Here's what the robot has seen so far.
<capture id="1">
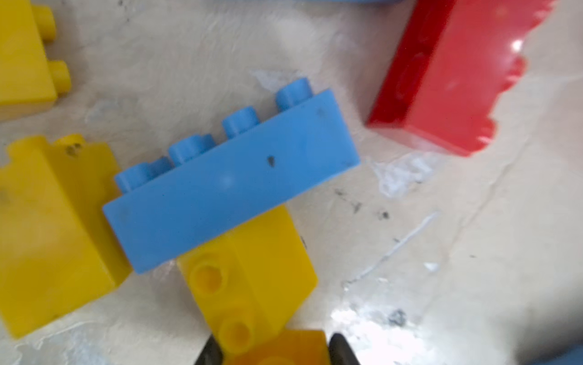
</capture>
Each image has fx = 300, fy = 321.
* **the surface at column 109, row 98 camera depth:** 10cm
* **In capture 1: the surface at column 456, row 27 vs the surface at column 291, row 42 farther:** the surface at column 291, row 42
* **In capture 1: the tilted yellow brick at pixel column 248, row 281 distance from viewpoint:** 8cm
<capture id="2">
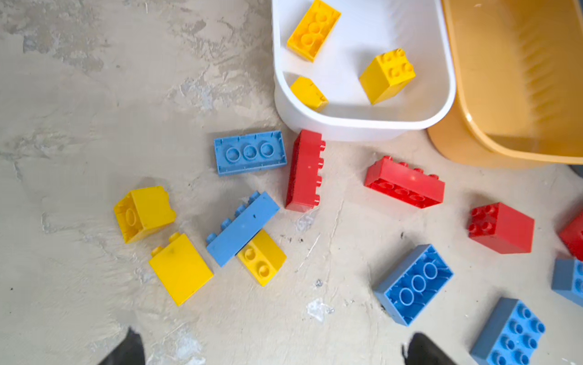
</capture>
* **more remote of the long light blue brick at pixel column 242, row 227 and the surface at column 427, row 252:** the surface at column 427, row 252
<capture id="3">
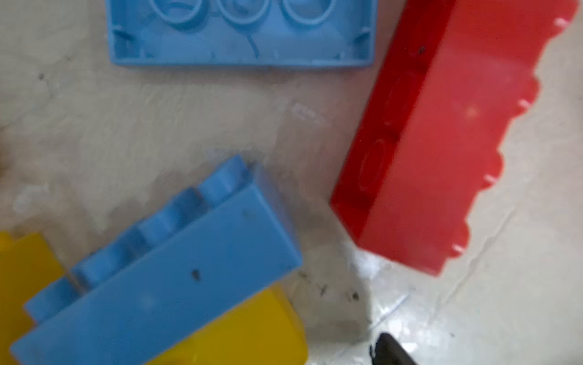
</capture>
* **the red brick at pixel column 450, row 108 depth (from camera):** 6cm
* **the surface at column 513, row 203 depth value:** 10cm
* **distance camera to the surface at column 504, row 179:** 10cm
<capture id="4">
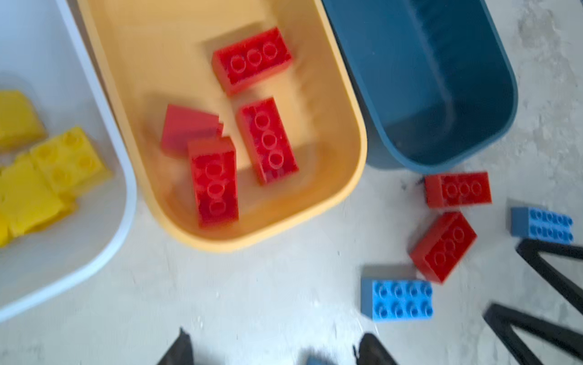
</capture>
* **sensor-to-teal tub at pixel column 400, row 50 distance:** 32cm
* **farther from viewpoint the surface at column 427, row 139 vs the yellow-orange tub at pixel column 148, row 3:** the surface at column 427, row 139
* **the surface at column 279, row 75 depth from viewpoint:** 28cm
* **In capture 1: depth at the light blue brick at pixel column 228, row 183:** 7cm
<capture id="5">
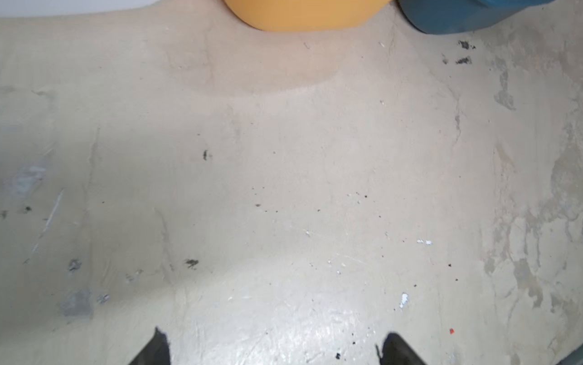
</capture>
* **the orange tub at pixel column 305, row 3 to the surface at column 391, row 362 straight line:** 18cm
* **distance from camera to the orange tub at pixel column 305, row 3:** 18cm
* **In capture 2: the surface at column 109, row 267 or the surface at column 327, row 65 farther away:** the surface at column 327, row 65
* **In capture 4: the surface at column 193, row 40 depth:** 25cm
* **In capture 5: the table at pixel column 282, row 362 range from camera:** 20cm
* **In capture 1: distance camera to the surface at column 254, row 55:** 10cm
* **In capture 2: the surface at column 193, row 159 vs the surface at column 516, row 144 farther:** the surface at column 516, row 144
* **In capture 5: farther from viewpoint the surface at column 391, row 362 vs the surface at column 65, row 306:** the surface at column 65, row 306
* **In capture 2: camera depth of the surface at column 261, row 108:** 30cm
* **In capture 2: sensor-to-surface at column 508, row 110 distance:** 36cm
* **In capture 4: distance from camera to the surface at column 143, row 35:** 24cm
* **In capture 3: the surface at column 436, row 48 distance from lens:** 6cm
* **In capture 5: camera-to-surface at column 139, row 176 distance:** 18cm
